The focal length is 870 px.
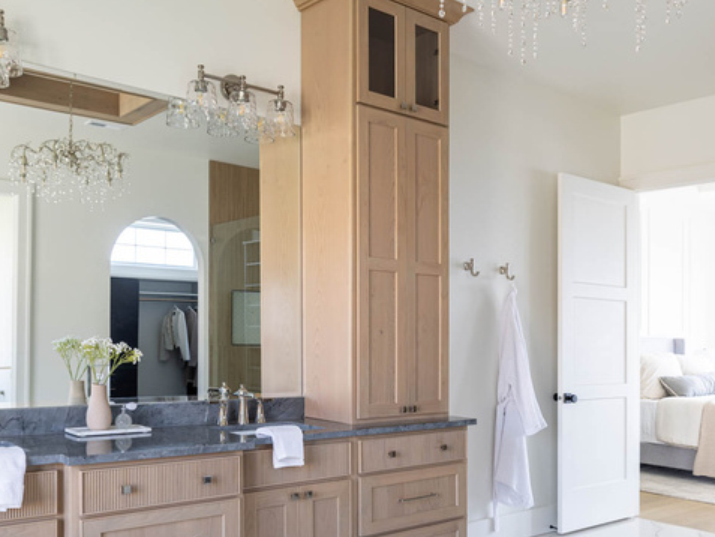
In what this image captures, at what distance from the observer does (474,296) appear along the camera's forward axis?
483 centimetres

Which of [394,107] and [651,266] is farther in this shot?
[651,266]

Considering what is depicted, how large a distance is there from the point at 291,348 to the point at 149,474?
1128 millimetres

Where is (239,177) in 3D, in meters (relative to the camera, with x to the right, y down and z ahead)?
(-0.52, -0.41, 3.85)

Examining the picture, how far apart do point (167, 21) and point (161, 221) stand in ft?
2.72

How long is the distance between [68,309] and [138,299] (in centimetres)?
28

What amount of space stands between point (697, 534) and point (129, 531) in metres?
3.65

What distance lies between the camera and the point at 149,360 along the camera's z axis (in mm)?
3557

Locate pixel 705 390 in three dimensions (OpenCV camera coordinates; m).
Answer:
(2.98, 1.03, 7.44)

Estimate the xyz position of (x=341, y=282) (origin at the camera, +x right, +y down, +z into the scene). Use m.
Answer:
(-0.07, 0.06, 3.77)

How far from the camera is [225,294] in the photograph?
3776mm

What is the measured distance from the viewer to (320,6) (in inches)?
153

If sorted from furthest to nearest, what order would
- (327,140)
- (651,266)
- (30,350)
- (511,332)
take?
(651,266) → (511,332) → (327,140) → (30,350)

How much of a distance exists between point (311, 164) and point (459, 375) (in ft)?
5.00

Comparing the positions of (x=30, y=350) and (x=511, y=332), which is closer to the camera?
(x=30, y=350)

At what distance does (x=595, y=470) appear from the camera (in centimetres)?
533

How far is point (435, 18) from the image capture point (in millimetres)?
4091

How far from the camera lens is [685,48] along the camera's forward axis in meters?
4.54

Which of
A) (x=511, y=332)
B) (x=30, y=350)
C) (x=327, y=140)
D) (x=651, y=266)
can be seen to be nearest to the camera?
(x=30, y=350)

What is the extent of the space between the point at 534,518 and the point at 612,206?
1985 millimetres

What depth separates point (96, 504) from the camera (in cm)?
286

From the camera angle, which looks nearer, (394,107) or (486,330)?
(394,107)

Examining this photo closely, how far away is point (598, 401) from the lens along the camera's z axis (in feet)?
17.6
